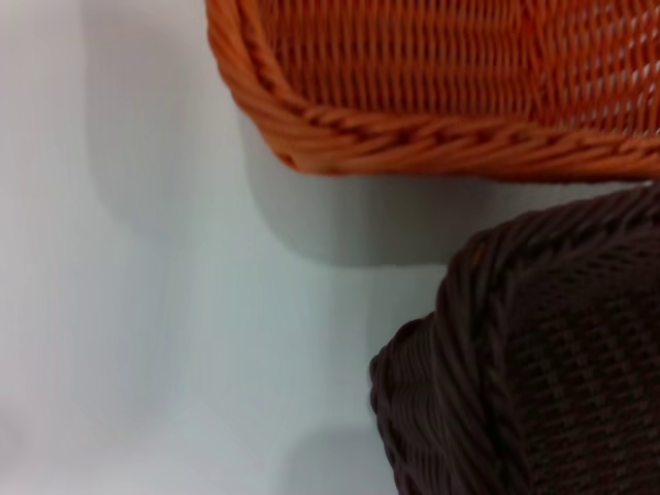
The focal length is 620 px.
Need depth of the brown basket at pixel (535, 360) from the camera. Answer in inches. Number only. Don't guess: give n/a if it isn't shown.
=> 10.9
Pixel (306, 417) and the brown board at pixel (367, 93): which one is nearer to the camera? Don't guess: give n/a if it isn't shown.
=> n/a
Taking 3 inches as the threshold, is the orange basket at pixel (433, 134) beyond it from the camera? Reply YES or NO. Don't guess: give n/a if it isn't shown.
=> YES
